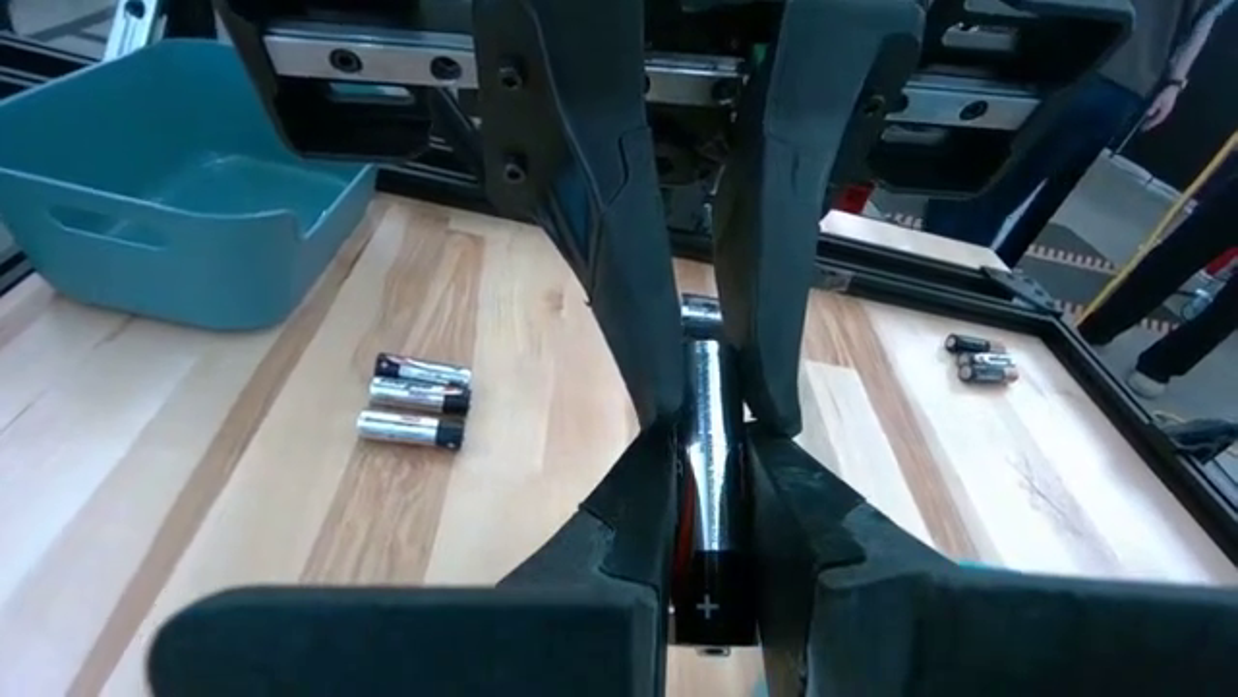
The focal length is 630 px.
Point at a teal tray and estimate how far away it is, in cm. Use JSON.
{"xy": [178, 223], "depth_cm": 27.4}
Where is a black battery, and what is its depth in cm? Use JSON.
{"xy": [960, 345], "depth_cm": 50.6}
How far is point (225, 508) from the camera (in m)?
0.257
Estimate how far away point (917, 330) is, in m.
0.530
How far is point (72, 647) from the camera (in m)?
0.207
